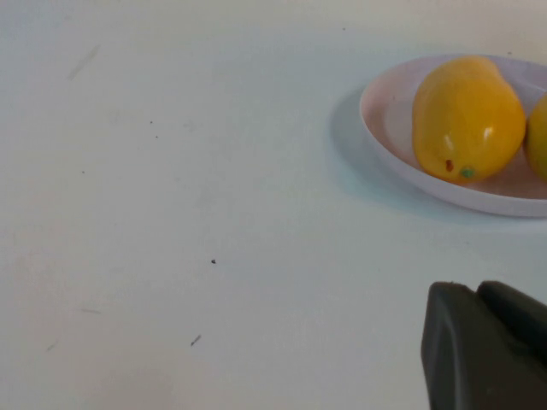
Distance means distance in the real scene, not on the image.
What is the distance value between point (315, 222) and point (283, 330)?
0.08 m

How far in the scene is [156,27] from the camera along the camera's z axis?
525 millimetres

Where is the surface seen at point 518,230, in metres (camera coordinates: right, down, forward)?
(0.144, 0.011, 0.301)

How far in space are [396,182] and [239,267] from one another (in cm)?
12.3

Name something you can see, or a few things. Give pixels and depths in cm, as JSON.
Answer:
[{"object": "pink plate", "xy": [392, 127], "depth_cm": 38.1}, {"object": "fruit", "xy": [466, 115], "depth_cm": 29.5}]

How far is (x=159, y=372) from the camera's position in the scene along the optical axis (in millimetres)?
236

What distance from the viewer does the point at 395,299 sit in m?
0.27

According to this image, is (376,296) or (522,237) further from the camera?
(522,237)

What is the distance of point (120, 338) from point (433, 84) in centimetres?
23.8

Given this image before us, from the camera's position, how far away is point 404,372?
0.769 ft

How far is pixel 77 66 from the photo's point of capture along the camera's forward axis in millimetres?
464

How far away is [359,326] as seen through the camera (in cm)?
25.3

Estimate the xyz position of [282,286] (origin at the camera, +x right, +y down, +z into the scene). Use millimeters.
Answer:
(6, 40, 272)

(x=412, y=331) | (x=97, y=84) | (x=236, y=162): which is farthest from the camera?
(x=97, y=84)

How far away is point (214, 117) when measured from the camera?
0.40 meters

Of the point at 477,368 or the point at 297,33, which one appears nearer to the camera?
the point at 477,368

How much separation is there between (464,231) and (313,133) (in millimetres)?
132

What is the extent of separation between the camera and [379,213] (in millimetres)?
313
